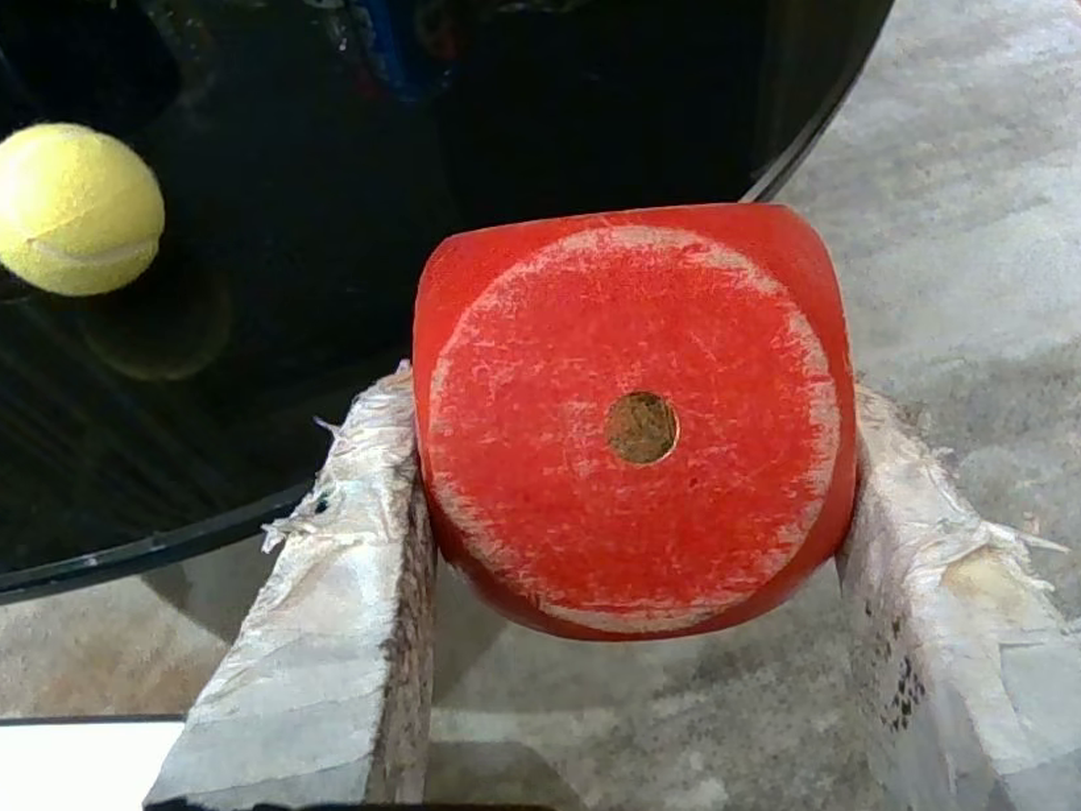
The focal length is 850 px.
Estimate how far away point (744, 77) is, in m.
0.380
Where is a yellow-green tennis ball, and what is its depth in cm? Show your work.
Pixel: (67, 206)
Edge pixels: (45, 290), (90, 130)
Apparent size = sqrt((90 - 45)^2 + (290 - 130)^2) = 166 px
Actual size: about 6.3 cm
Distance from the camera = focal length * actual size / apparent size = 850 * 6.3 / 166 = 32.3 cm
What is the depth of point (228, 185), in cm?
38.1
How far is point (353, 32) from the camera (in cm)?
41.9
